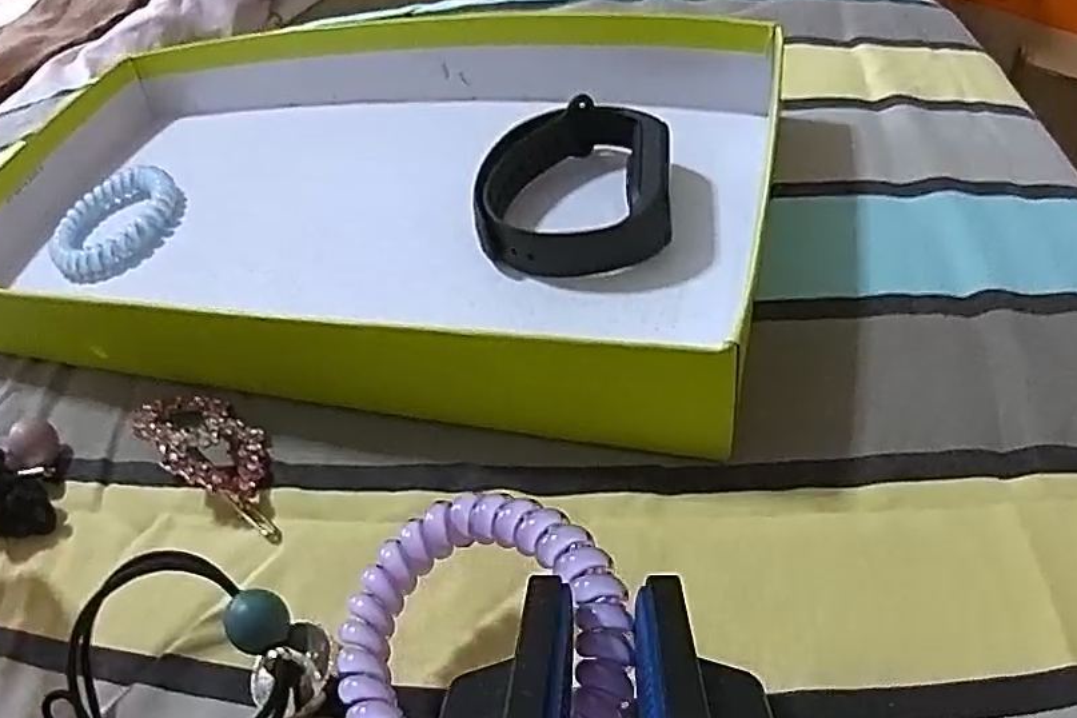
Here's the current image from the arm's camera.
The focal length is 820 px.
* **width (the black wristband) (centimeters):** 5.3
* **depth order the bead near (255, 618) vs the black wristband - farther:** black wristband
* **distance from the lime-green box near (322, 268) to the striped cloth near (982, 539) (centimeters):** 18.4
